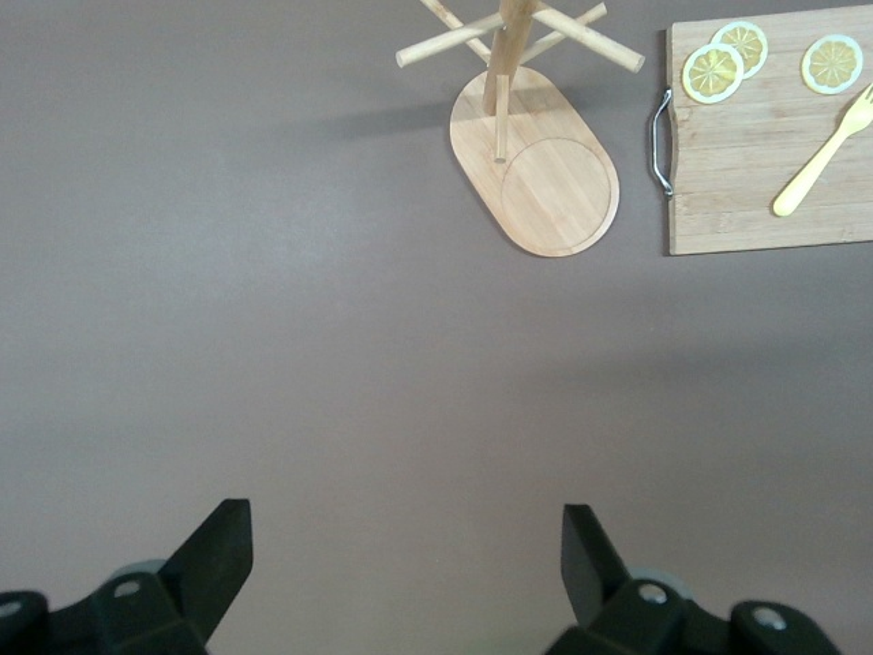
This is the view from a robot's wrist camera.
In 3D, how far are the fingertips from the post at x=510, y=40 in centimeters? Roughly is fine. Reply in plain English.
Answer: 34 centimetres.
